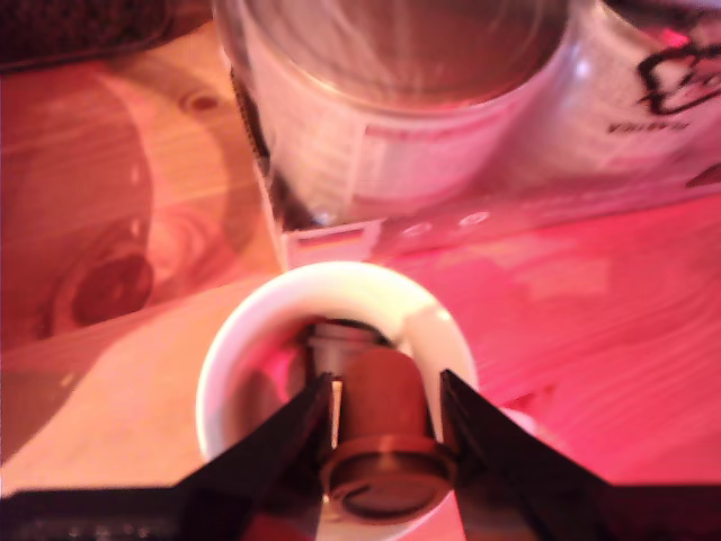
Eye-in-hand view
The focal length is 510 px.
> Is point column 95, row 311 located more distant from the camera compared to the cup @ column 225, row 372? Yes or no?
Yes.
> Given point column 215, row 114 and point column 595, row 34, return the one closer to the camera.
point column 595, row 34
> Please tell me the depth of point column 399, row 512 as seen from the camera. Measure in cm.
10.9
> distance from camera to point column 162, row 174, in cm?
24.6
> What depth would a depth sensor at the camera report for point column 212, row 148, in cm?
25.3
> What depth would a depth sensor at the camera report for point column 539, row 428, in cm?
23.1
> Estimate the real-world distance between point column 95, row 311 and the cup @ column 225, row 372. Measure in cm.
10.5
